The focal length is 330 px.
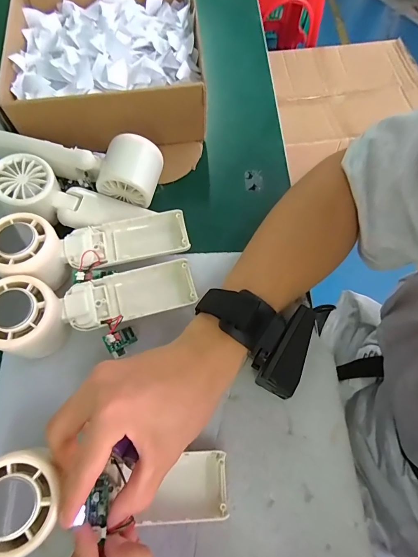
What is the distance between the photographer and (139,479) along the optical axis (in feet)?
0.65

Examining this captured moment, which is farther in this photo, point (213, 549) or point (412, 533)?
point (412, 533)

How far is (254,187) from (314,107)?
2.703 ft

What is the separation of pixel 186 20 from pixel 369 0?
2.05 meters

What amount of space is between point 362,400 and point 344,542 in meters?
0.19

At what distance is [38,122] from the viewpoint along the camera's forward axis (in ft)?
1.06

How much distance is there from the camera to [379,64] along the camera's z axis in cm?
104.1

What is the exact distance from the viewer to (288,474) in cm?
25.3

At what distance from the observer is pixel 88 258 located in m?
0.28

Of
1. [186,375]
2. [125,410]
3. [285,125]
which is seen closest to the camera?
[125,410]

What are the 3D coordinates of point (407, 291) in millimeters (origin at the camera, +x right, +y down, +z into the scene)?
(189, 12, 322)

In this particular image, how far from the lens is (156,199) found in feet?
1.16

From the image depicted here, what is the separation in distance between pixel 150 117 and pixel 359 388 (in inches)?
15.45

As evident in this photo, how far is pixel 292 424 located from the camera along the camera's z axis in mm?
265

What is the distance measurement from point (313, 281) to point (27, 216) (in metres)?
0.25

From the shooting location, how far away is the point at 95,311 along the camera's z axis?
0.27 m

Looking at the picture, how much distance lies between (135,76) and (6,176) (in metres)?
0.16

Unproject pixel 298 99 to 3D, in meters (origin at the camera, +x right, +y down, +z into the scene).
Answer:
(0.275, -0.554, 1.028)

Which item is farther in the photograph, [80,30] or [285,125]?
[285,125]

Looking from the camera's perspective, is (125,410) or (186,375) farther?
(186,375)

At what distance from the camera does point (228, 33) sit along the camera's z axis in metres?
0.50

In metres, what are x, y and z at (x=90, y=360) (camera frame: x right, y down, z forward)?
(-0.105, 0.072, 0.288)

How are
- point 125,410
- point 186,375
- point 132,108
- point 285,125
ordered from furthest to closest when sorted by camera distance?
point 285,125 → point 132,108 → point 186,375 → point 125,410
